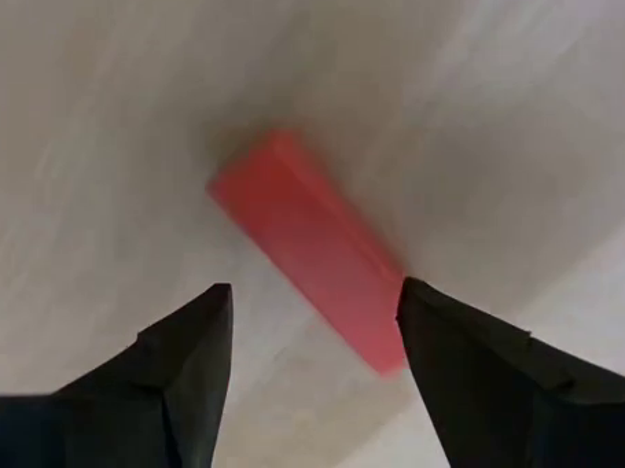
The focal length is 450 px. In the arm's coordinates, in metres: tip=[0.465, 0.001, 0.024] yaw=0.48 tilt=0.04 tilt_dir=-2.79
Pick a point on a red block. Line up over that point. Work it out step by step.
Red block: pixel (272, 188)
Where the gripper would land: (311, 271)
Error right in the picture ≈ -0.011 m
Error up in the picture ≈ 0.024 m
Picture right, in the arm's axes = (cos(yaw), sin(yaw)) = (cos(0.48), sin(0.48)) = (0.887, 0.462)
Picture up, in the arm's axes = (-sin(yaw), cos(yaw)) = (-0.462, 0.887)
Move = error right * picture right + error up * picture up = -0.011 * (0.887, 0.462) + 0.024 * (-0.462, 0.887) = (-0.021, 0.016) m
Goal = tip + move = (0.465, 0.001) + (-0.021, 0.016) = (0.444, 0.017) m
Length of the move = sqrt((-0.021)^2 + 0.016^2) = 0.026 m
Lined up before moving (within 0.02 m)? 0.026 >= 0.02, so no
